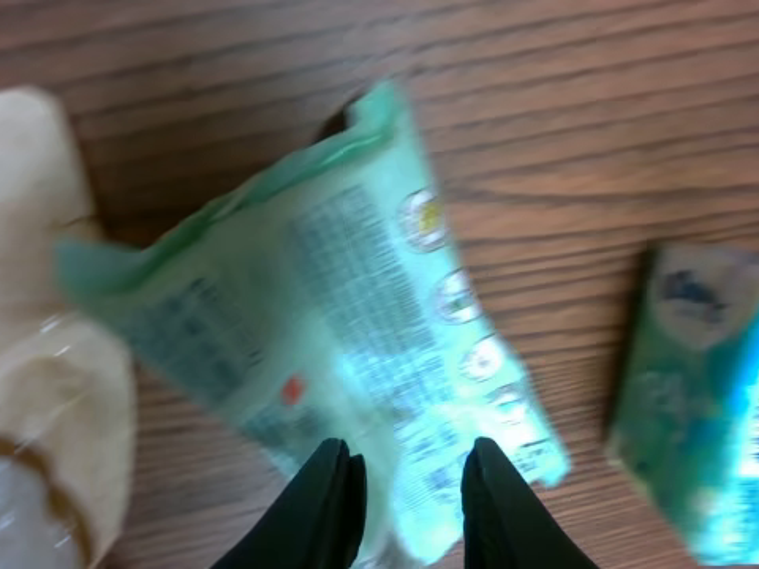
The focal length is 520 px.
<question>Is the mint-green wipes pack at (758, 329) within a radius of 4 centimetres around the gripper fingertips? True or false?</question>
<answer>False.</answer>
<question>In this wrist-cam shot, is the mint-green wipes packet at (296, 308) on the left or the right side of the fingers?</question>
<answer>left</answer>
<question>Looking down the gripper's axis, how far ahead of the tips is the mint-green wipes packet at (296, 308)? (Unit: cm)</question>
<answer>2.0</answer>
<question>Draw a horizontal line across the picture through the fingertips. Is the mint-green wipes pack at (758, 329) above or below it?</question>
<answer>Above.</answer>
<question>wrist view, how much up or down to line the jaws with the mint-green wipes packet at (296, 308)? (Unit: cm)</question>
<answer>up: 2.3</answer>
